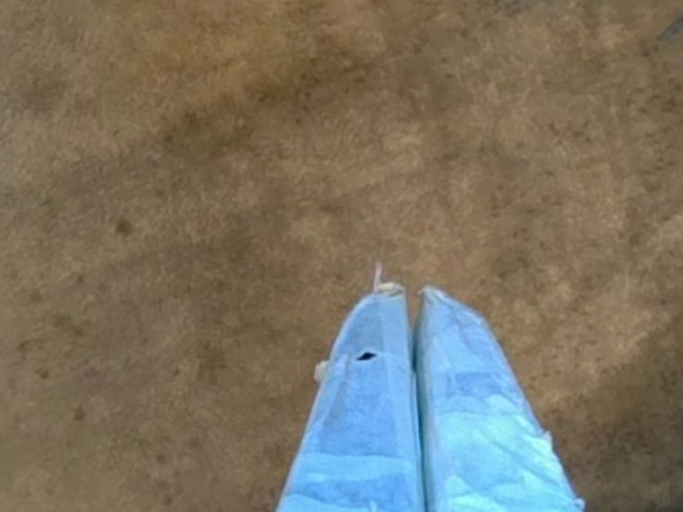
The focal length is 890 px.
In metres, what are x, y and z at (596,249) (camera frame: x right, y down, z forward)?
(0.140, -0.002, 0.497)

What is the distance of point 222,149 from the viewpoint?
0.491m

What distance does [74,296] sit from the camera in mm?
500

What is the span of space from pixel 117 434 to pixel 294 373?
0.368ft

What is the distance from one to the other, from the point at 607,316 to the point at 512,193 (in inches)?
3.49

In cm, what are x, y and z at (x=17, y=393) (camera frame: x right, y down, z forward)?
(-19.1, 8.1, 50.7)

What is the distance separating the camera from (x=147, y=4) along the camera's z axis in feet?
1.580

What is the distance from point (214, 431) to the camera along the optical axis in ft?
1.674

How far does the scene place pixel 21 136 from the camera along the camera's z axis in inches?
19.27

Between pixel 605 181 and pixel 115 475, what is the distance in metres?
0.327

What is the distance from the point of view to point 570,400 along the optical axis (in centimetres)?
50.8

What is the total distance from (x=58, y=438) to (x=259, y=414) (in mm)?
121

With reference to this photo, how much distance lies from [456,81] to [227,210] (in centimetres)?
14.1

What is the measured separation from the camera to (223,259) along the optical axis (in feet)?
1.635

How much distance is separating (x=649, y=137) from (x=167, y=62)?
0.857 ft

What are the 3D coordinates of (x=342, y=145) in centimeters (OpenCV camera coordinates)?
(-0.1, -5.8, 49.0)

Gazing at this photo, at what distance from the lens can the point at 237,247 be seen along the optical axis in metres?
0.497

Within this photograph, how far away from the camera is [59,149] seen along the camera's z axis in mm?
491
